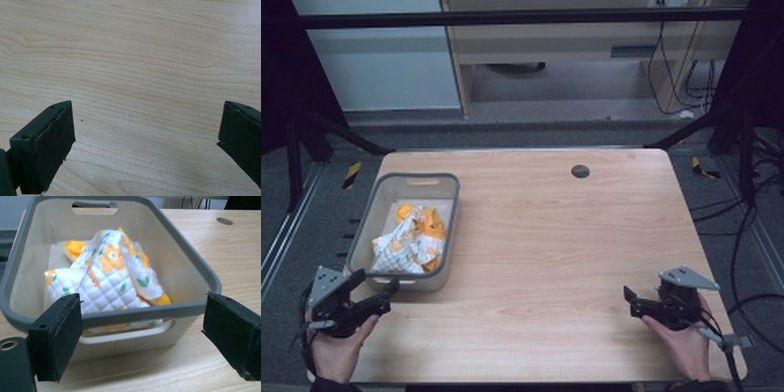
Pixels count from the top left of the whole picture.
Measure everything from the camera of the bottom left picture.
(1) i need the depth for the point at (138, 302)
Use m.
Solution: about 0.179 m
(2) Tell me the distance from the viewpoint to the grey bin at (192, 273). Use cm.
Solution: about 20.8 cm
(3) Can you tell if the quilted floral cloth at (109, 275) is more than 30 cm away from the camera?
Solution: no
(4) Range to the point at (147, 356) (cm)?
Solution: about 21.2 cm
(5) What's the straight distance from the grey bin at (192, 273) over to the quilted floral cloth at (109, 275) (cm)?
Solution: about 10.2 cm
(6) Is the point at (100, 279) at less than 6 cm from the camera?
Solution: no
